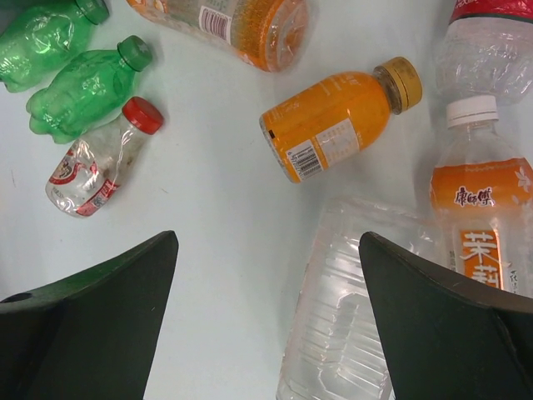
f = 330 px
**If you subtract the horizontal image position of the orange drink bottle located at (263, 31) from that of the gold cap located at (400, 70), measured from the left edge, is the result positive?**
yes

**A vertical partition drawn in the image halfway between the orange drink bottle located at (263, 31) and the gold cap located at (400, 70) splits the picture in two. Which part holds the gold cap located at (400, 70): right or left?**
right

**Seen from the camera, to align the gripper with the stubby orange-filled bottle located at (337, 117), should I move the gripper left or right?**
right

